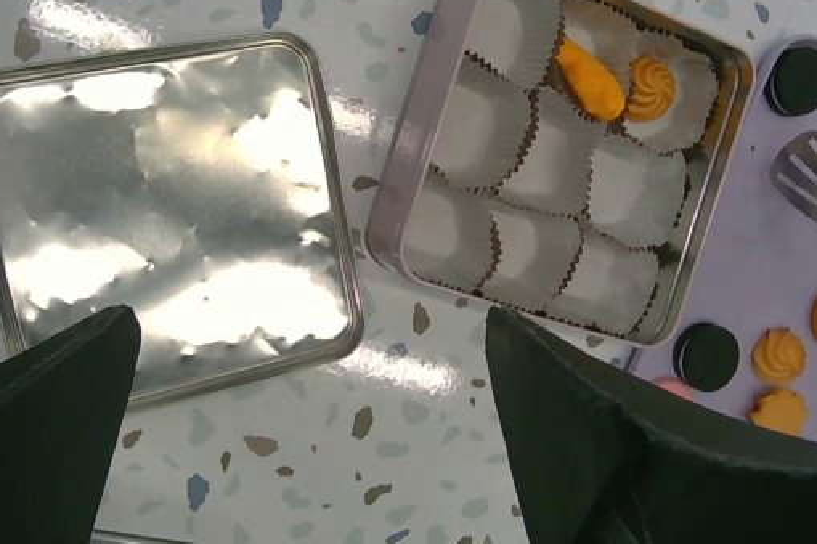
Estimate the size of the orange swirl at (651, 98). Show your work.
True span: about 3.8 cm
Endpoints: (650, 120), (655, 58)
Span in pixels = sqrt((655 - 650)^2 + (120 - 58)^2) = 62 px
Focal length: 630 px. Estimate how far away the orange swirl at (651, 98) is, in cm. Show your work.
Distance = focal length * true span / span in pixels = 630 * 3.8 / 62 = 38.6 cm
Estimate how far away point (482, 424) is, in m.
0.397
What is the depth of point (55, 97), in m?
0.315
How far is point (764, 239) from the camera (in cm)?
43.8
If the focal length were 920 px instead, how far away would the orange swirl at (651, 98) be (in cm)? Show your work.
Distance = focal length * true span / span in pixels = 920 * 3.8 / 62 = 56.4 cm
